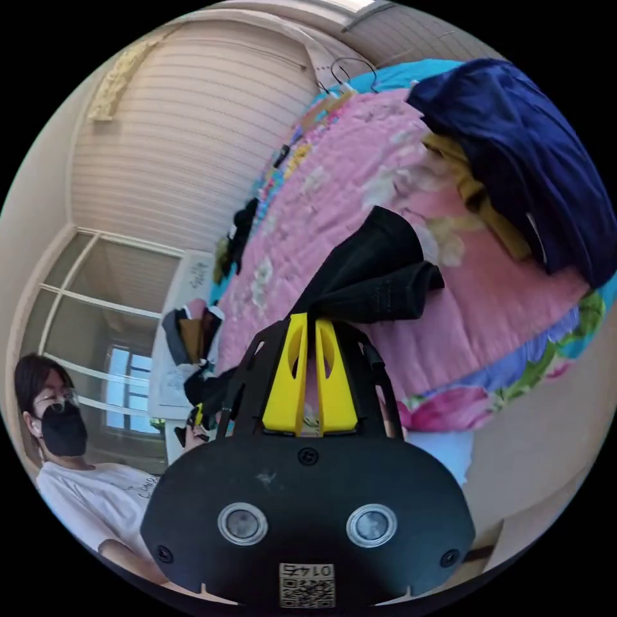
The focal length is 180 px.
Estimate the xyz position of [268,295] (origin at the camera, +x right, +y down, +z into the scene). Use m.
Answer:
(-0.114, -0.052, 0.498)

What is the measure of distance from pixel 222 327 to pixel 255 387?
1019 millimetres

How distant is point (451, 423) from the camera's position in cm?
14.1

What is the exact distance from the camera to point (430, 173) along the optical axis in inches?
6.55

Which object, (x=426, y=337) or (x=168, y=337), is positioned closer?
(x=426, y=337)

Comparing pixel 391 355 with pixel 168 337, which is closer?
pixel 391 355

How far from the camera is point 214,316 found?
98.7 centimetres

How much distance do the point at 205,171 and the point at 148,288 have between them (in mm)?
1491

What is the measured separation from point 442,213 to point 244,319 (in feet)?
2.29

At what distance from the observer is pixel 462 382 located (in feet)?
0.43

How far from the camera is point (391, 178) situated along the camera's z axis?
21.6cm

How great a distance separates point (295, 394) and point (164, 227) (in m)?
2.59

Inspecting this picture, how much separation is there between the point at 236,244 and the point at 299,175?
2.128 ft

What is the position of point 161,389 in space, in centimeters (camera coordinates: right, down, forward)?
(-124.6, 63.8, 113.1)

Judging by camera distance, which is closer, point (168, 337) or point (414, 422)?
point (414, 422)

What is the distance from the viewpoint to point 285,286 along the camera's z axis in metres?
0.42

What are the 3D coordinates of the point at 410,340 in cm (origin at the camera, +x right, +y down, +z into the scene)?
(11.1, 3.0, 17.8)

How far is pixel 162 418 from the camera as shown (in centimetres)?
104.8

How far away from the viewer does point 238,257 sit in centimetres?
91.2

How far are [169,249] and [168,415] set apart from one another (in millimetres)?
2005

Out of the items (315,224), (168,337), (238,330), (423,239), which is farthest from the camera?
(168,337)

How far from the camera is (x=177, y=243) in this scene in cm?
187.0

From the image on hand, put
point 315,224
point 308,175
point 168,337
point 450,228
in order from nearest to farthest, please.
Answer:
point 450,228 < point 315,224 < point 308,175 < point 168,337
